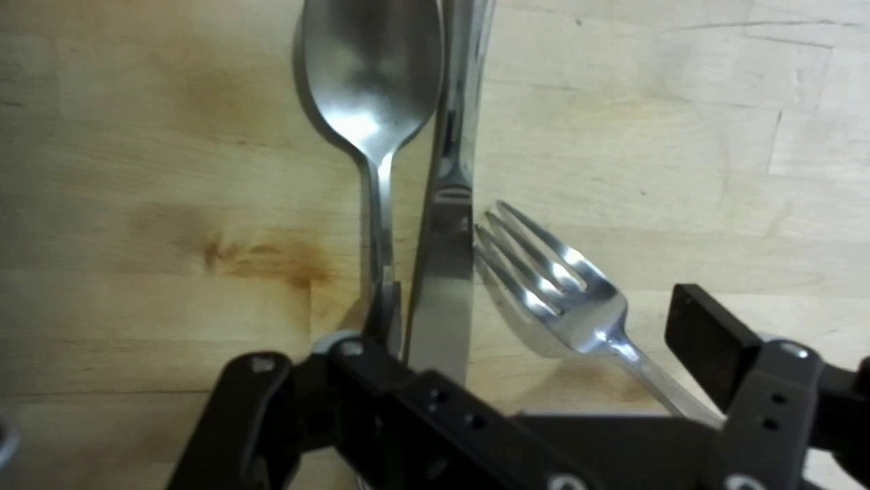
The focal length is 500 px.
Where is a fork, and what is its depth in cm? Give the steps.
Position in the image: (569, 295)
Edge pixels: (575, 350), (624, 295)
Apparent size = sqrt((624 - 575)^2 + (350 - 295)^2) = 74 px
True size: about 2.6 cm
Depth = focal length * true size / apparent size = 500 * 2.6 / 74 = 17.6 cm
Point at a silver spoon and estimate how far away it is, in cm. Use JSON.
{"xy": [372, 50], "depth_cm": 15.2}
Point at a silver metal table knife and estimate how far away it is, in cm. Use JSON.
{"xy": [439, 327], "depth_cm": 18.0}
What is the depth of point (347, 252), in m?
0.172
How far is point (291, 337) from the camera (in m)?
0.176
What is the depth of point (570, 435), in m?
0.089
